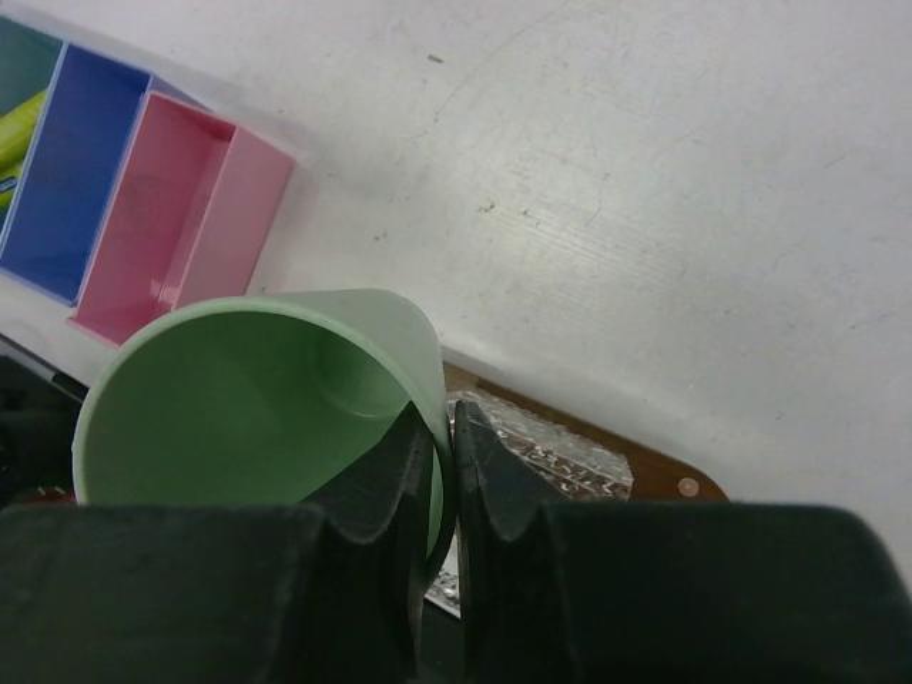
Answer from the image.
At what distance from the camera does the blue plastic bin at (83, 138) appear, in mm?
413mm

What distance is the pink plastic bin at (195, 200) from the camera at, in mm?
435mm

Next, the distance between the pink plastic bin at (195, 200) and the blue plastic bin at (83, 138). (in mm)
88mm

